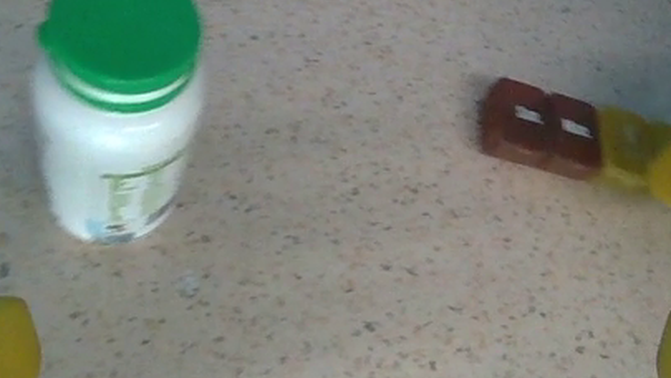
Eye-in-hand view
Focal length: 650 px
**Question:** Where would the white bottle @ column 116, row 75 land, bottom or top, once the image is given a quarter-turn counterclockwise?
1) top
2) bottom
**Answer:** 2

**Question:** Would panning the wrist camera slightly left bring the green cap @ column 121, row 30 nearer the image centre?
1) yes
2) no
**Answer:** 1

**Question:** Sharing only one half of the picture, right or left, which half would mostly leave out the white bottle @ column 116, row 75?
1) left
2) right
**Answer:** 2

